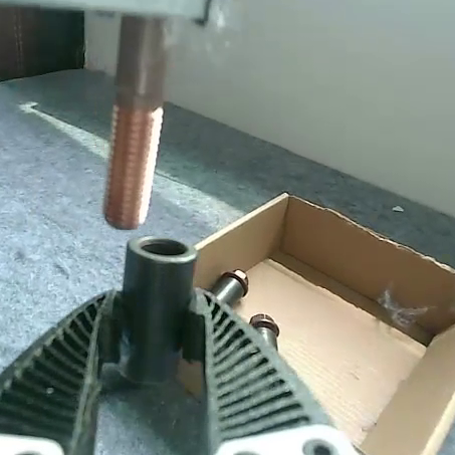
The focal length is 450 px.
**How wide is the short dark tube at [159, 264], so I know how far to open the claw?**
I'd estimate 1.5 cm.

